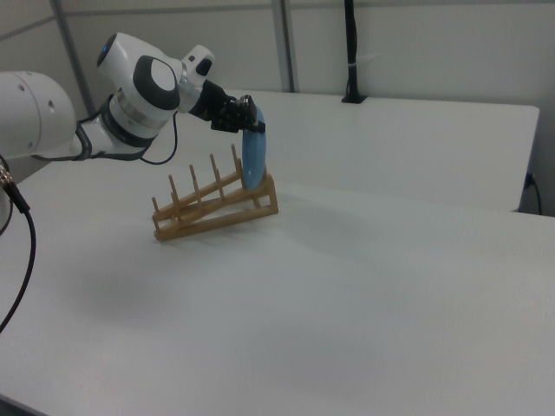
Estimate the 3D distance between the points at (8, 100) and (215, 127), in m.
0.527
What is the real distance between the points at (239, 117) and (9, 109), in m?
0.511
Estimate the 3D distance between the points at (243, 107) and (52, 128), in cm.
43.7
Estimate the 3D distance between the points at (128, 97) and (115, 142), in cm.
8.8
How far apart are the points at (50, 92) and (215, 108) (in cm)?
38.3
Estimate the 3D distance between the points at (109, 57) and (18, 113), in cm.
28.9
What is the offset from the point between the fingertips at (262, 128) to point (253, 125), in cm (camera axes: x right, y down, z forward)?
-1.7, -0.3, -2.9
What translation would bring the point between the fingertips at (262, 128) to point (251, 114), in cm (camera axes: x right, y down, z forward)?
-2.1, -1.7, -7.2
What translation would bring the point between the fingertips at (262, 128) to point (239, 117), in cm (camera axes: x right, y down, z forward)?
-4.4, -1.4, -6.2
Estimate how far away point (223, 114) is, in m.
1.074
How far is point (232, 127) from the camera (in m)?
1.119
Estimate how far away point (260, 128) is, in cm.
112.0
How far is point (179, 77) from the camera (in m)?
0.970
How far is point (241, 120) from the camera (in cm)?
107.7
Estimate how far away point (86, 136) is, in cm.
86.4
